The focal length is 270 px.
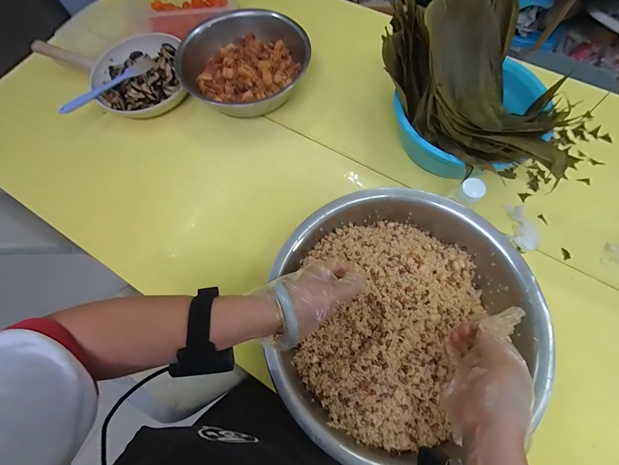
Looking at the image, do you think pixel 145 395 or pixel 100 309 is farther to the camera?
pixel 145 395

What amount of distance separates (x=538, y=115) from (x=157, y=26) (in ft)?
3.372

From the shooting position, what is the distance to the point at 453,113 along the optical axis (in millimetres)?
565

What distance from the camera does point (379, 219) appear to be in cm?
52.3

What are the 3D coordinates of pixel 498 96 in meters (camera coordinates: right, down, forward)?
(0.414, -0.298, 0.602)

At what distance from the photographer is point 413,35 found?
0.517 metres

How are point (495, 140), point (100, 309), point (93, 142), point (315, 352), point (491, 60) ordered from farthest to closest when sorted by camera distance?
point (93, 142), point (491, 60), point (495, 140), point (315, 352), point (100, 309)

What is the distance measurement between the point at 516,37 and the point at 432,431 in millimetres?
1746

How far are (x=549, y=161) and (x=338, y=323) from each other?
18.11 inches

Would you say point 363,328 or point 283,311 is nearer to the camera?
point 283,311

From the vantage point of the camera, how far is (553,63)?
121.7cm

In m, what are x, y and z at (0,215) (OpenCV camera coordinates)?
(-0.892, -0.049, 0.792)

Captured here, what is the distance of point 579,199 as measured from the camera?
1.972ft

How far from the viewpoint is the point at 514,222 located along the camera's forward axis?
58.2 cm

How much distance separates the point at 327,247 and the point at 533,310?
0.320 m

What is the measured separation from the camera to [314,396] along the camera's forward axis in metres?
0.412

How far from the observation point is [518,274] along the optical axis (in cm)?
42.5

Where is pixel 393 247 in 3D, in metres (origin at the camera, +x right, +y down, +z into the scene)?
(0.134, 0.023, 0.439)

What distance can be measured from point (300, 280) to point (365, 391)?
0.628ft

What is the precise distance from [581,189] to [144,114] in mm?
1091

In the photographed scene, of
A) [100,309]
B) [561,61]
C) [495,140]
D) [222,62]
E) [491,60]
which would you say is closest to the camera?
[100,309]

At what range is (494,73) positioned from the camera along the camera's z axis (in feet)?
1.952

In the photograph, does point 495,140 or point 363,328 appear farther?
point 495,140
